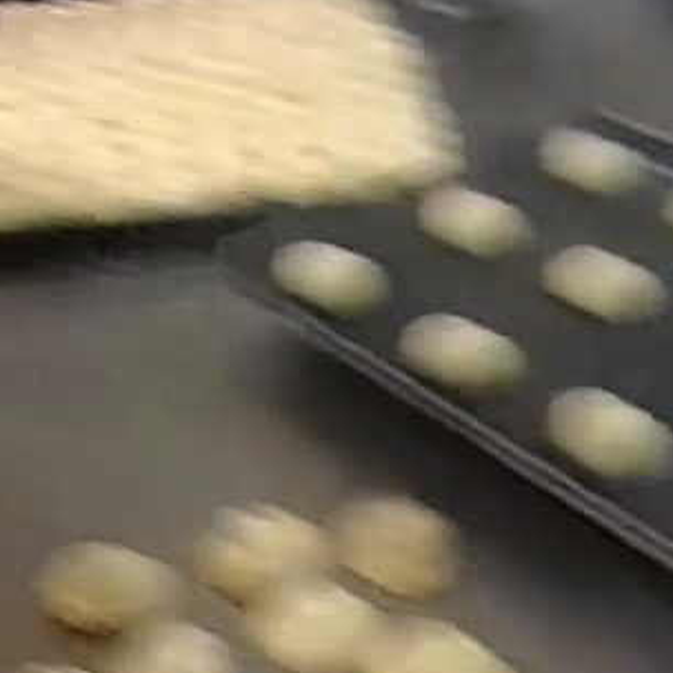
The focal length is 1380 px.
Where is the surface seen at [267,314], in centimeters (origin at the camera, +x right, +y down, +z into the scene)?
(-4.6, -1.4, 91.9)

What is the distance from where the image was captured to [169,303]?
3.080ft

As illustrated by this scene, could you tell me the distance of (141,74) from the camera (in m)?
1.15

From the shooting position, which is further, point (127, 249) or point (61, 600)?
point (127, 249)

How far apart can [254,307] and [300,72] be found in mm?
294

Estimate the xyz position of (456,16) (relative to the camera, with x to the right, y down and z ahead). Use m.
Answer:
(0.108, -0.286, 1.270)

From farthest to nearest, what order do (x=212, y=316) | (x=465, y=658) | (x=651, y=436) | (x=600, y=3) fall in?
(x=600, y=3), (x=212, y=316), (x=651, y=436), (x=465, y=658)

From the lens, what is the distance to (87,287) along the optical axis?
0.98 meters

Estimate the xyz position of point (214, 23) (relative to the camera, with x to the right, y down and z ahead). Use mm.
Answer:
(-104, -266, 1206)

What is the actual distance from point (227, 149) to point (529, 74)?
1.217ft

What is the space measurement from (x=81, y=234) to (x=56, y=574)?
0.33 m

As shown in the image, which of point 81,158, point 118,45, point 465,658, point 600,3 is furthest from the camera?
point 600,3

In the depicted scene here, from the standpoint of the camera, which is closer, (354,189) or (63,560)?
(63,560)

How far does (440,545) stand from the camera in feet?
2.54

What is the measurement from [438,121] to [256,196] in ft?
0.52

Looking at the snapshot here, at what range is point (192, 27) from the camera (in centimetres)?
121.0

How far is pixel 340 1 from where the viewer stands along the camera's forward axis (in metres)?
1.25

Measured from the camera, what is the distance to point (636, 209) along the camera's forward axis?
1.03 meters

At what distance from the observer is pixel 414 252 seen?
0.98 m

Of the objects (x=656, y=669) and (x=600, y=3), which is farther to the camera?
(x=600, y=3)

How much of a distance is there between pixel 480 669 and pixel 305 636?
96 mm

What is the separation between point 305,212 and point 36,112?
10.75 inches

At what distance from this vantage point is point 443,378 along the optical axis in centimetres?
85.6
